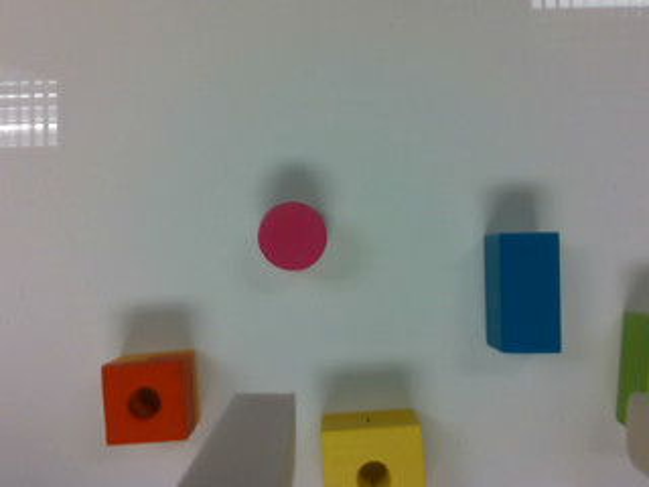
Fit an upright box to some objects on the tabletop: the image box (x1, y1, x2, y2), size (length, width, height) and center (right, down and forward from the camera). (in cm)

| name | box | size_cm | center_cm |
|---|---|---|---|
| blue rectangular block | [485, 233, 562, 353] | [5.8, 3.3, 2.7] | [10.0, 2.4, 32.0] |
| orange block | [101, 351, 199, 444] | [4.2, 4.1, 3.0] | [-8.7, 7.6, 32.1] |

